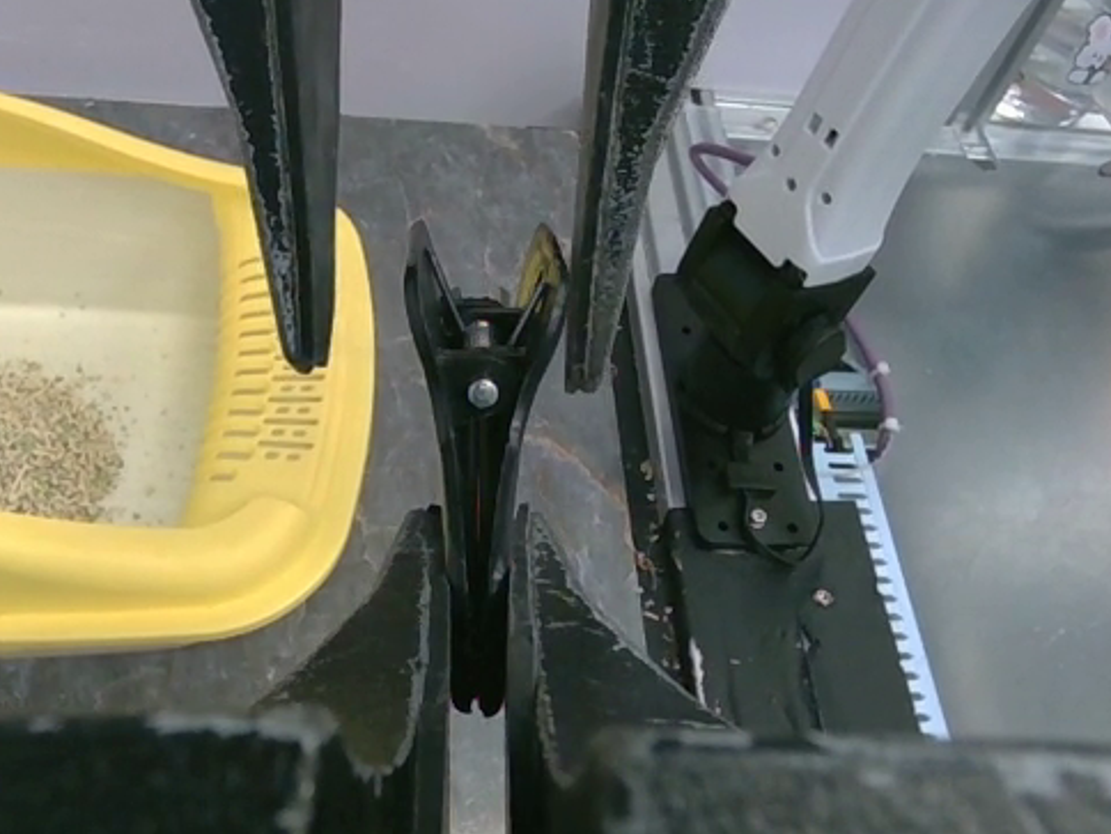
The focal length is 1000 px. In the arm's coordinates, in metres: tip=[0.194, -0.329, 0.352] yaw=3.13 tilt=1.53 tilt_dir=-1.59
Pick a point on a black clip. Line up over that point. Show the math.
Black clip: at (483, 338)
Spot straight below the gripper: (484, 533)
Gap right in the picture ~ -0.001 m
Gap up in the picture ~ 0.020 m
Picture right, in the arm's axes = (cos(yaw), sin(yaw)) = (cos(3.13), sin(3.13)) = (-1.000, 0.012)
Picture up, in the arm's axes = (-sin(yaw), cos(yaw)) = (-0.012, -1.000)
Move = gap right * picture right + gap up * picture up = -0.001 * (-1.000, 0.012) + 0.020 * (-0.012, -1.000) = (0.001, -0.020) m
Target = tip + move = (0.194, -0.329) + (0.001, -0.020) = (0.195, -0.349) m
Length of the move = sqrt(0.001**2 + (-0.020)**2) = 0.02002 m
Lined up before moving (within 0.02 m)? 0.02002 >= 0.02, so no
